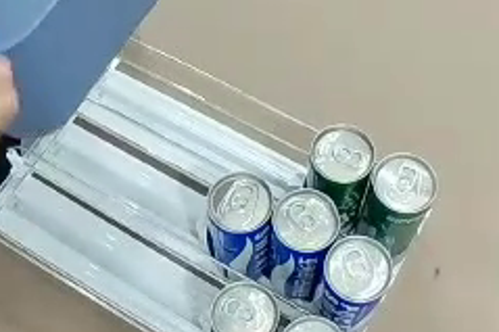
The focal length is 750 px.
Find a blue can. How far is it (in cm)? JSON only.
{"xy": [239, 197], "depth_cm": 57.6}
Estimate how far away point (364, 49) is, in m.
0.782
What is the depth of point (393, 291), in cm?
67.9
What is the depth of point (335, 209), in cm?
56.2
